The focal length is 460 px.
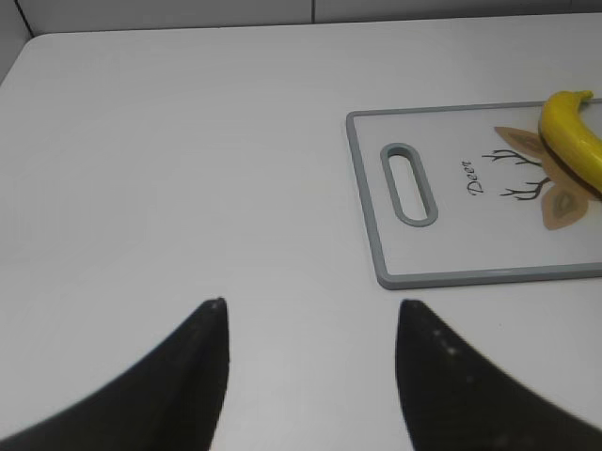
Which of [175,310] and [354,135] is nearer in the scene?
[175,310]

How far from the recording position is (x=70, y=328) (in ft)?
1.213

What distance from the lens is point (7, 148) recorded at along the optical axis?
0.502 metres

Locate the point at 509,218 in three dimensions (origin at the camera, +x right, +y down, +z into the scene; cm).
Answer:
(19.0, 0.7, 43.0)

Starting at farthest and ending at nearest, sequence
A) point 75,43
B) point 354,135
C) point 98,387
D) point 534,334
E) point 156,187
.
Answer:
point 75,43 → point 354,135 → point 156,187 → point 534,334 → point 98,387

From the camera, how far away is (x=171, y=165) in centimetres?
48.4

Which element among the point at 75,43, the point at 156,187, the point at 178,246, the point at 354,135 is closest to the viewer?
the point at 178,246

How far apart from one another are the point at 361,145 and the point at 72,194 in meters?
0.297

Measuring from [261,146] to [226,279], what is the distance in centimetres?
16.9

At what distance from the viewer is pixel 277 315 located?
0.375 meters

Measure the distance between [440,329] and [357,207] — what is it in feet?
1.149

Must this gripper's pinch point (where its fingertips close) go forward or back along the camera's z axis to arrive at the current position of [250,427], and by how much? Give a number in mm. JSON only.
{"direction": "forward", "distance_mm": 202}

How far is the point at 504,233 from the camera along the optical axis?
1.374 feet

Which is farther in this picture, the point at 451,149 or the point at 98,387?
the point at 451,149

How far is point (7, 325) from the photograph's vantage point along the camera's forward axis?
371 mm

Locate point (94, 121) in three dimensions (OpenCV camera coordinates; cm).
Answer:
(-23.9, -10.2, 53.0)

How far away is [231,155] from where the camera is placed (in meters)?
0.494

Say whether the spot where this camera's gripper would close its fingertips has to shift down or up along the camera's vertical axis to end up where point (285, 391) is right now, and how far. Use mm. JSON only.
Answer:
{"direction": "down", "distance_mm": 99}

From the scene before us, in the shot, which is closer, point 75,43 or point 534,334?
point 534,334

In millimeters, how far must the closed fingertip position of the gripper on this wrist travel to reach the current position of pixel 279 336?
254

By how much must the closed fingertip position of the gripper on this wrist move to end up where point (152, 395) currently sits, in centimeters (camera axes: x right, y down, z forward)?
(-2.7, -0.3, -4.5)

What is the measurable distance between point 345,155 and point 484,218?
153 millimetres

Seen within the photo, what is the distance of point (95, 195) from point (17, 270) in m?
0.096

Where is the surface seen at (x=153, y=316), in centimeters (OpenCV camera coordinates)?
(-12.2, 8.5, 37.6)

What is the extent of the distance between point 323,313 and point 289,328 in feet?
0.099

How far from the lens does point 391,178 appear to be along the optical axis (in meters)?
0.464

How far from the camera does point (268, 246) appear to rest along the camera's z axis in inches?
16.48
